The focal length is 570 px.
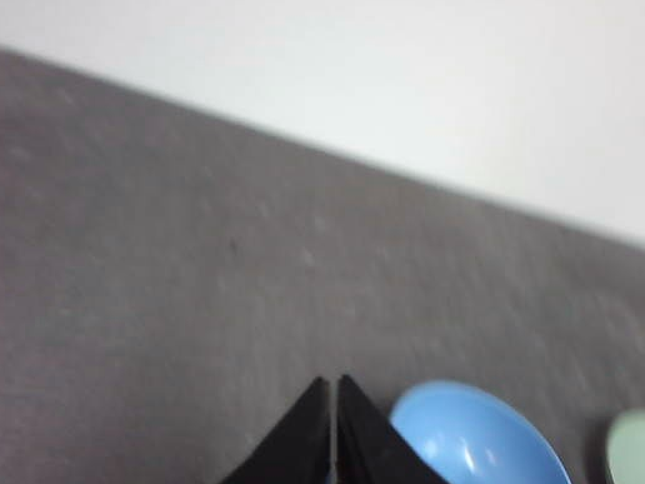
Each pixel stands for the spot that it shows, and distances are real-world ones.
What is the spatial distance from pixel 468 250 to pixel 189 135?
1.186ft

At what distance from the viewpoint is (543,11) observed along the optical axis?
69.5cm

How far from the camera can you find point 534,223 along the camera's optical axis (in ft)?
2.741

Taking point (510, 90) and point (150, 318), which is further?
point (510, 90)

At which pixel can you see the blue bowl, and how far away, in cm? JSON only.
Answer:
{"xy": [488, 463], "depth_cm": 41.0}

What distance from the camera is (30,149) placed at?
1.777ft

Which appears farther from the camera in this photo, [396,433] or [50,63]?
[50,63]

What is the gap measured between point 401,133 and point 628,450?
45.8cm

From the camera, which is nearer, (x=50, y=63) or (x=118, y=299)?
(x=118, y=299)

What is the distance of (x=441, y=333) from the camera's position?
21.54 inches

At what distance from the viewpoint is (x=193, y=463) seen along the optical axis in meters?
0.354

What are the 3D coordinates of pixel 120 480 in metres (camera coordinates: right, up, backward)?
(-0.117, -0.139, -0.329)

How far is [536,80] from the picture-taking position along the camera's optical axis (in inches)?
29.23

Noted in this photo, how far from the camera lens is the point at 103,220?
0.499 meters

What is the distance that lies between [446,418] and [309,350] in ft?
0.398

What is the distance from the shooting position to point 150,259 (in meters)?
0.482

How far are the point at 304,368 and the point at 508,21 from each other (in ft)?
1.660

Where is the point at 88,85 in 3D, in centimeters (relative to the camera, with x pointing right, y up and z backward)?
(-27.3, 18.2, -67.6)
